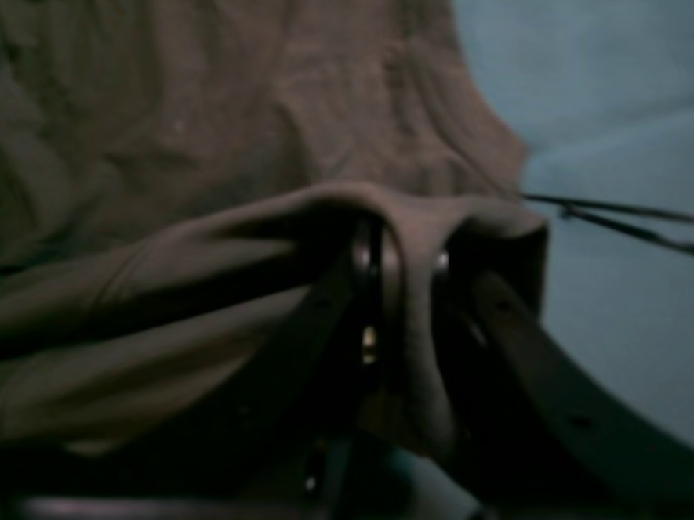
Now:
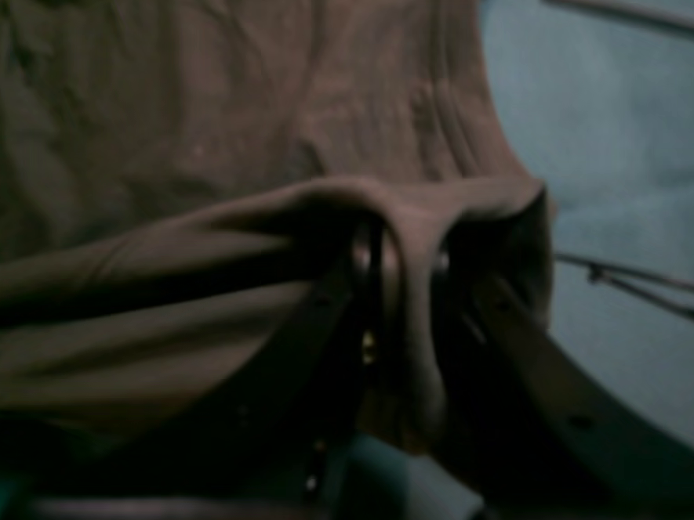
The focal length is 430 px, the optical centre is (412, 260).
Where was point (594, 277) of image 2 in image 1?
[566, 214]
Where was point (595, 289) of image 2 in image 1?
[569, 225]
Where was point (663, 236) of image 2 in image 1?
[638, 169]
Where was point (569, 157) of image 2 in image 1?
[541, 99]
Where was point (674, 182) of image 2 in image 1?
[647, 113]
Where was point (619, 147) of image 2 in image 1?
[590, 84]
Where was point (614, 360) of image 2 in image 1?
[595, 296]
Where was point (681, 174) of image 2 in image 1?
[654, 105]
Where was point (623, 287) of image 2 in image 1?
[598, 221]
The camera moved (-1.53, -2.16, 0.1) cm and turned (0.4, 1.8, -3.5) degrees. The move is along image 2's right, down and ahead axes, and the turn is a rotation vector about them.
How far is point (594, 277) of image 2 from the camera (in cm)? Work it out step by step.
Same point in image 1: (566, 214)
Lens distortion: small
Without the rotation = (566, 214) rotated by (-0.4, -1.8, 3.5) degrees = (553, 226)
Parallax in y = 226 - 277 = -51 px
Pixels from centre = 226 - 260 = -34 px
Depth = (focal length * move down - pixels from centre * move ahead) / parallax = (430 * (-2.16) - (-34) * 0.1) / (-51) = (-928.8 - (-3.4)) / (-51) = -925.4 / (-51) = 18.1 cm
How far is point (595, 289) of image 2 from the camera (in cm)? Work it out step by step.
Same point in image 1: (569, 225)
Lens distortion: small
Without the rotation = (569, 225) rotated by (-0.4, -1.8, 3.5) degrees = (556, 238)
Parallax in y = 238 - 289 = -51 px
Pixels from centre = 238 - 260 = -22 px
Depth = (focal length * move down - pixels from centre * move ahead) / parallax = (430 * (-2.16) - (-22) * 0.1) / (-51) = (-928.8 - (-2.2)) / (-51) = -926.6 / (-51) = 18.2 cm
